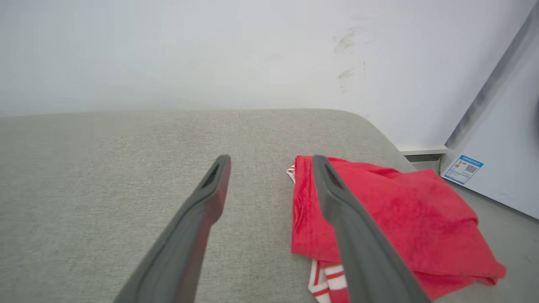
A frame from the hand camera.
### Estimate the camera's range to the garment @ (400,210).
about 20.5 cm

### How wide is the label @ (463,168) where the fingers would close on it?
about 10.4 cm

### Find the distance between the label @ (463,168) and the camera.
about 73.2 cm

